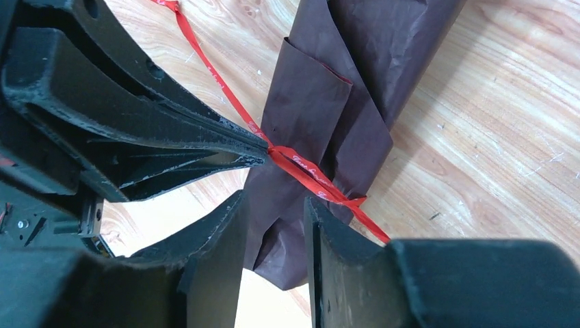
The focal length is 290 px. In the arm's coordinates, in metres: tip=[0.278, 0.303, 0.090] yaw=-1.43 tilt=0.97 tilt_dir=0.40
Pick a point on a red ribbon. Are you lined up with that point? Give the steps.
Red ribbon: pixel (282, 154)
Spot straight below the gripper: (298, 193)
Gap right in the image ≈ -0.006 m
Gap up in the image ≈ 0.024 m
Image right, in the arm's axes = (cos(yaw), sin(yaw)) = (cos(-1.43), sin(-1.43)) = (0.140, -0.990)
Image up, in the arm's axes = (-sin(yaw), cos(yaw)) = (0.990, 0.140)
Move = gap right × image right + gap up × image up = -0.006 × (0.140, -0.990) + 0.024 × (0.990, 0.140) = (0.023, 0.009) m
Goal = tip + move = (0.278, 0.303) + (0.023, 0.009) = (0.301, 0.312) m
Length of the move = √(0.023² + 0.009²) = 0.025 m
Lined up (within 0.02 m)? 0.025 ≥ 0.02, so no
